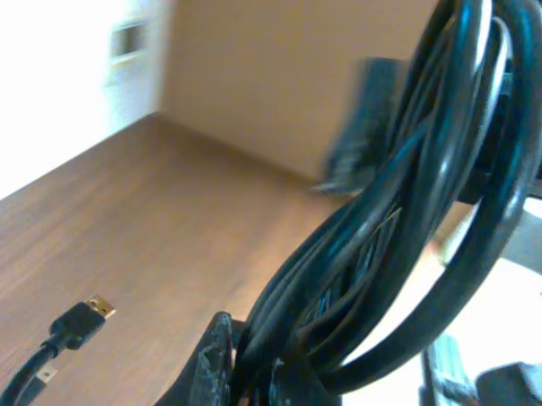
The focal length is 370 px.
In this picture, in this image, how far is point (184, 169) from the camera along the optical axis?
0.813 m

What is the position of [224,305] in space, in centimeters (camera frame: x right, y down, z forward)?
(-7.3, 15.8, 56.4)

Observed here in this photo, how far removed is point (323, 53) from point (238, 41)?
20.1cm

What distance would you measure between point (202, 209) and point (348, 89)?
423 mm

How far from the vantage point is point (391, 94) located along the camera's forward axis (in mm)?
171

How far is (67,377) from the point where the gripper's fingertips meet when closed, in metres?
0.428

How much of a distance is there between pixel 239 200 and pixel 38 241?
1.258 ft

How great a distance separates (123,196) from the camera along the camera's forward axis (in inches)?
26.90

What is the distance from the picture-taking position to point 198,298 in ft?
1.829

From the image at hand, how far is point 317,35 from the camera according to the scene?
2.607ft

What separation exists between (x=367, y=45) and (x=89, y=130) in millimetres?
604

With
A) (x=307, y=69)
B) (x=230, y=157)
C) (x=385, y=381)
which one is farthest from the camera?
(x=230, y=157)

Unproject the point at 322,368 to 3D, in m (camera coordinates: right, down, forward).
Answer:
(0.012, 0.038, 0.083)

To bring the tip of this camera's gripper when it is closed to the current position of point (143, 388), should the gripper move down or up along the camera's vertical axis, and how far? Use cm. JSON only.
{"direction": "down", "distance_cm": 18.9}

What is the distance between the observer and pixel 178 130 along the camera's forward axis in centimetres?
95.0

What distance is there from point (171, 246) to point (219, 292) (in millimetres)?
122

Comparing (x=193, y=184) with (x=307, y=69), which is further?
(x=307, y=69)

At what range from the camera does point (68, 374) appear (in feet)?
1.363

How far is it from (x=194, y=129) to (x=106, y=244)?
1.574 ft

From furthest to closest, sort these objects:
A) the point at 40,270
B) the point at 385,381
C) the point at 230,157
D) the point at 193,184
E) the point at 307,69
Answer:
the point at 230,157, the point at 307,69, the point at 193,184, the point at 385,381, the point at 40,270

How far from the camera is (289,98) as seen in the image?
881 mm

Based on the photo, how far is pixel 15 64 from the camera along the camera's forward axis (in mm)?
507

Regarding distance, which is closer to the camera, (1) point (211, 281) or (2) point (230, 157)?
(1) point (211, 281)

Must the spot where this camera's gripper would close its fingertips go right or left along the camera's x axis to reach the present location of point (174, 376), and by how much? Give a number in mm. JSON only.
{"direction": "left", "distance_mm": 117}

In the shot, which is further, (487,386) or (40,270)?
(40,270)

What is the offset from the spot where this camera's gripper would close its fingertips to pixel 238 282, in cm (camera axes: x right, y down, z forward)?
(-4.9, 9.8, 51.3)

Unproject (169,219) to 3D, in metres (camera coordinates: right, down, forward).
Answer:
(-0.188, 0.030, 0.674)
